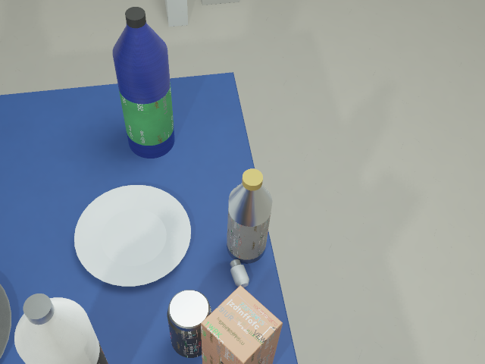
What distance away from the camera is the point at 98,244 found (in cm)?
107.1

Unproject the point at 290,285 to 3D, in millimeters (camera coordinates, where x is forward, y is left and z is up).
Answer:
(1808, -138, -296)

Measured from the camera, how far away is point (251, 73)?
225.8 cm

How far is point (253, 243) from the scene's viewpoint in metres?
1.009

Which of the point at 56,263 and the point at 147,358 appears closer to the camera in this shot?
the point at 147,358

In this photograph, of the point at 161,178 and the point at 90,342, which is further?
the point at 161,178

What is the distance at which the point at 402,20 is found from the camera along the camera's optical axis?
2.447 metres

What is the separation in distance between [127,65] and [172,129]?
201 mm

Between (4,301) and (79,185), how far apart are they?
9.79 inches

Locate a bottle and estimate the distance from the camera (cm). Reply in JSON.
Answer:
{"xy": [248, 218], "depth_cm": 94.4}

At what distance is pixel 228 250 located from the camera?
107.0cm

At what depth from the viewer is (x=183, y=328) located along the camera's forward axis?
0.874 meters

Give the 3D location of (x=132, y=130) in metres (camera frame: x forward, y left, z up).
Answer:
(1.123, 0.196, 0.092)

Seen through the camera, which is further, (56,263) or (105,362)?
(56,263)

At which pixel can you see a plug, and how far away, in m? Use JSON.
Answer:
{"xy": [239, 273], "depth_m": 1.031}

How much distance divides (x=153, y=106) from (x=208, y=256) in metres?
0.270

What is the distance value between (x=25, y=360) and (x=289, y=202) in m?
1.306

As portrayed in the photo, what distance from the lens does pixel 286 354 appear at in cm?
98.4

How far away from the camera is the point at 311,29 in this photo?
2.396 metres
